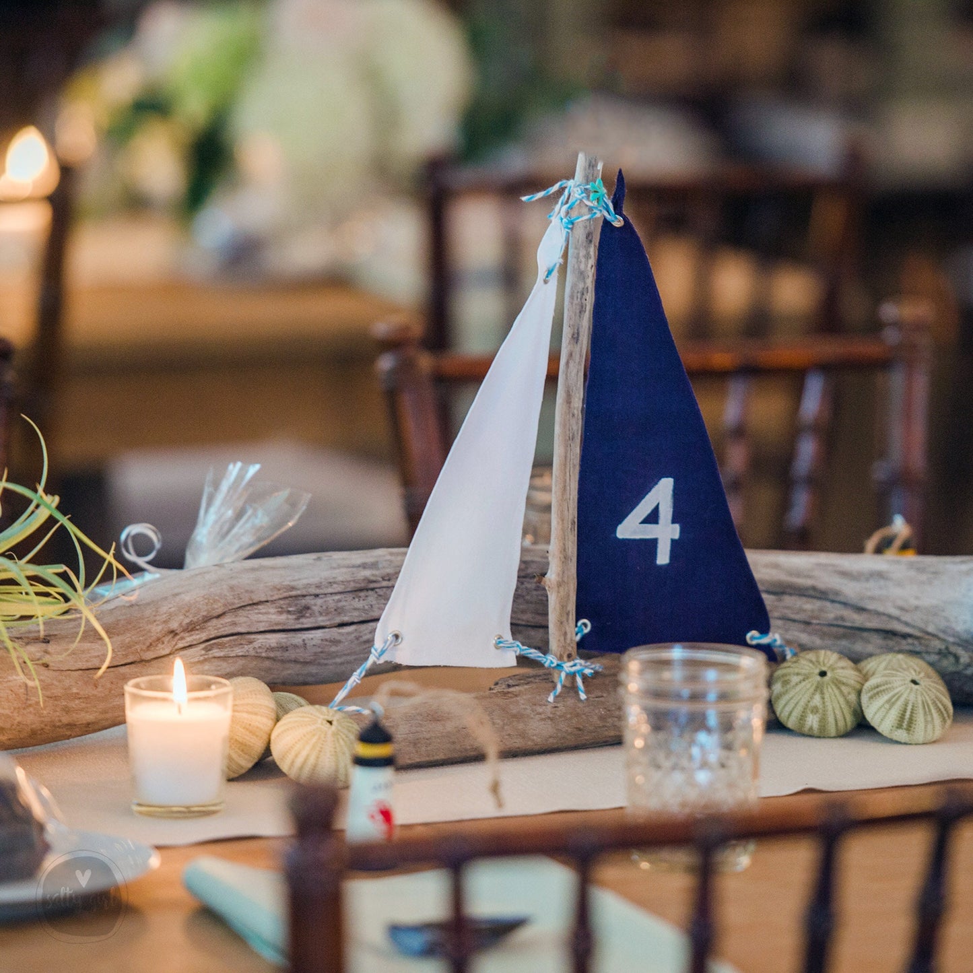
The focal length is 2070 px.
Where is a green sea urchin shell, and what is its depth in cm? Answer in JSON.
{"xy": [817, 694], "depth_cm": 108.2}
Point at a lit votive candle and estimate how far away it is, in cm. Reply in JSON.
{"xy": [177, 743], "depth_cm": 95.2}
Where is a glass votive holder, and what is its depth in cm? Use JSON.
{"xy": [693, 738], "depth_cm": 91.3}
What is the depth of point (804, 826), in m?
0.735
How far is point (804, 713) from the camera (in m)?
1.082
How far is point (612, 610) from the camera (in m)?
1.056
